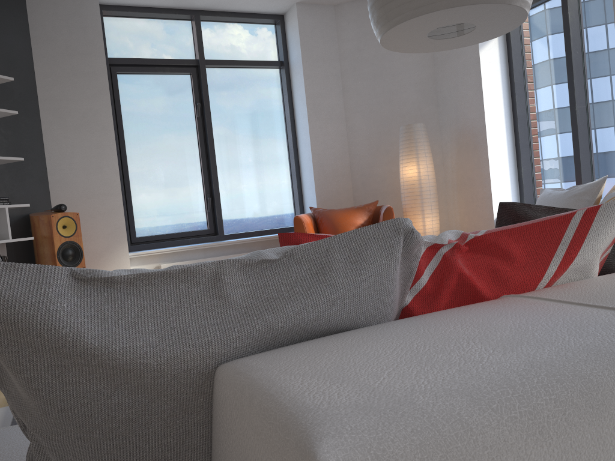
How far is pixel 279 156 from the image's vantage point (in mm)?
6000

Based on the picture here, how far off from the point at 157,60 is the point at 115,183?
4.66ft

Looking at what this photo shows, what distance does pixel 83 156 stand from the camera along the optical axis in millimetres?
4731

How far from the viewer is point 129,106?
210 inches

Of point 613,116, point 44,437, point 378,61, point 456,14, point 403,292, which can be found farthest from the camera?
point 378,61

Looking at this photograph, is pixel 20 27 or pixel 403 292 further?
pixel 20 27

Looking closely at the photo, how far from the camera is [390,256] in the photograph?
2.11 feet

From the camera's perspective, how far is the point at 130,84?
534 cm

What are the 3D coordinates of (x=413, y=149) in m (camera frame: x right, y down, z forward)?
(1.01, -0.77, 5.09)

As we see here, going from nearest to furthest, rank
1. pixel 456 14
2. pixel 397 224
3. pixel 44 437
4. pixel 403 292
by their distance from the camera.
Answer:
pixel 44 437
pixel 397 224
pixel 403 292
pixel 456 14

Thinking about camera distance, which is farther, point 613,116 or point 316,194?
point 316,194

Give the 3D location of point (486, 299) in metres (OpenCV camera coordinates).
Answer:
(0.25, 0.10, 0.75)

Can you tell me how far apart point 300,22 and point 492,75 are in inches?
80.9

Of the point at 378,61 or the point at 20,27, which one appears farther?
the point at 378,61

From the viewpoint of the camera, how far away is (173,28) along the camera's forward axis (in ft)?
18.1

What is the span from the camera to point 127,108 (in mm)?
5331

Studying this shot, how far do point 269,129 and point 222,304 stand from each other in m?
5.51

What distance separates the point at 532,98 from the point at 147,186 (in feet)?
12.6

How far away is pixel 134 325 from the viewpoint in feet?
1.76

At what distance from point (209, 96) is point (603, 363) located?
5.61 metres

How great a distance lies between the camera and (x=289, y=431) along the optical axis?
363 mm

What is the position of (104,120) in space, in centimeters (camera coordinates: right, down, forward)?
(-183, -99, 481)

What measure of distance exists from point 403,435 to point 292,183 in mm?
5757
